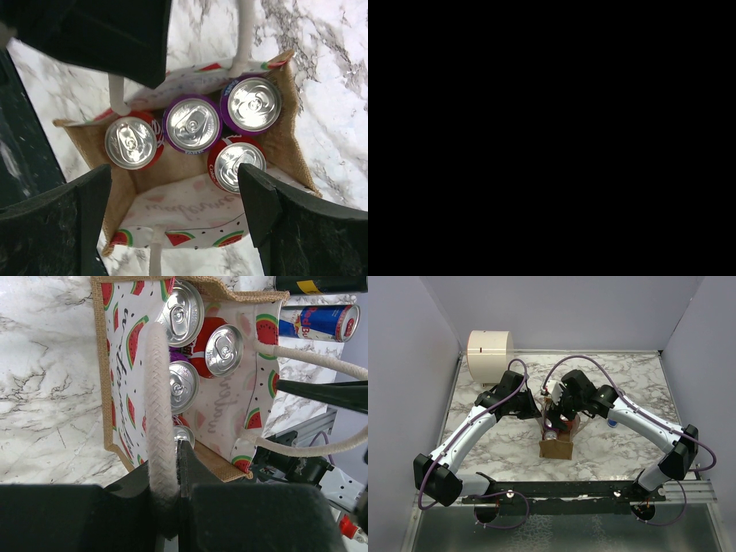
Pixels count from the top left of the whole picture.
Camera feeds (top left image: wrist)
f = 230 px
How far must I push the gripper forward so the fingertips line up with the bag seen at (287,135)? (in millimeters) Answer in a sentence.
The bag seen at (287,135) lies ahead of the gripper tips, along the gripper axis, by 53 mm.
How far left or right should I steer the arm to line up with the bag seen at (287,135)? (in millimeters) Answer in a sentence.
The side-to-side move that centers the gripper on the bag seen at (287,135) is 103 mm to the right.
